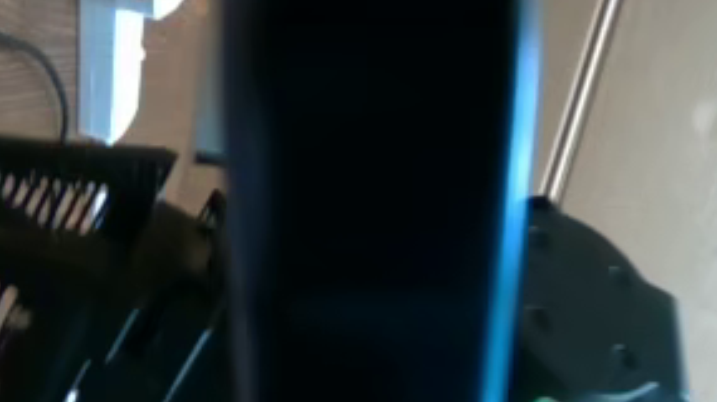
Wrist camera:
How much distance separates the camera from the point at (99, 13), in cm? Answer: about 51.5 centimetres
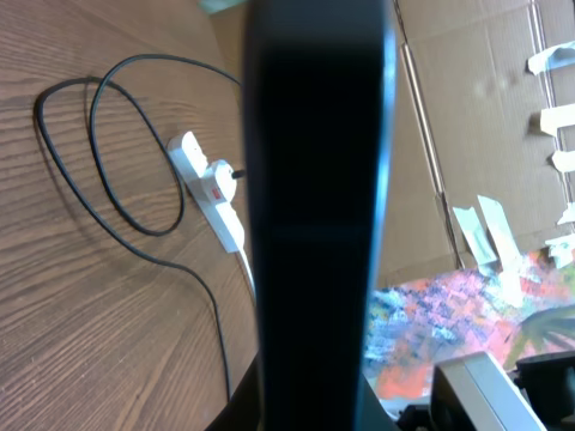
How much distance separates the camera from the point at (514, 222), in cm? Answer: about 100.3 centimetres
